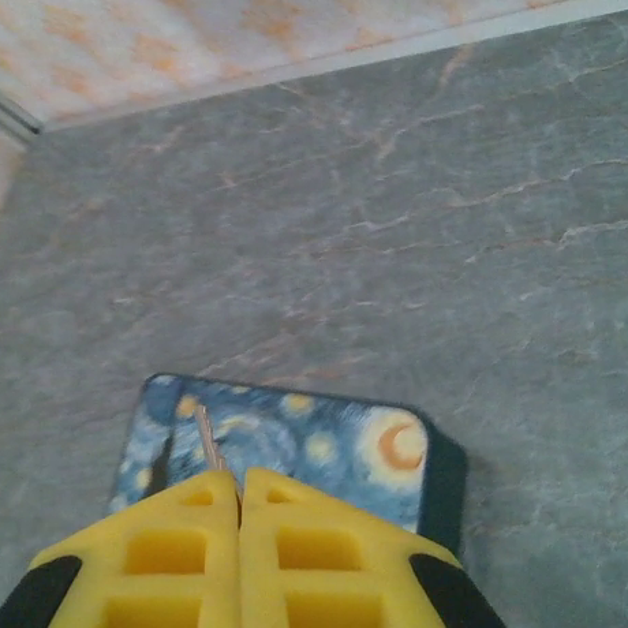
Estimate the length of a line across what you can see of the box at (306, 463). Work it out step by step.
True span ≈ 18.3 cm
Opposite edges: (128, 441), (465, 483)
Span in the image = sqrt((465 - 128)^2 + (483 - 441)^2) = 340 px
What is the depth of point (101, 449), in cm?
42.6
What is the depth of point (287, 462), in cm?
25.2
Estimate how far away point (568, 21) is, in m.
0.34
